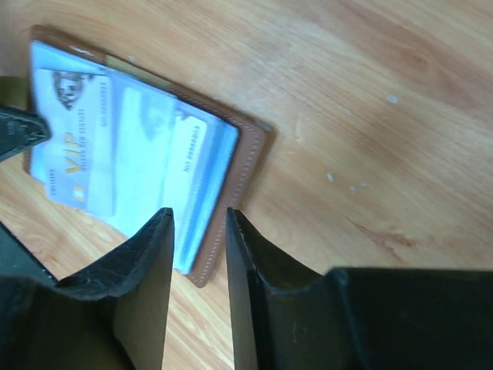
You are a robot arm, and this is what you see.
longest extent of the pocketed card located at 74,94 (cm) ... 8
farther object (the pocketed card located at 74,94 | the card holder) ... pocketed card
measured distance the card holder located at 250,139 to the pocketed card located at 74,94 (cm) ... 11
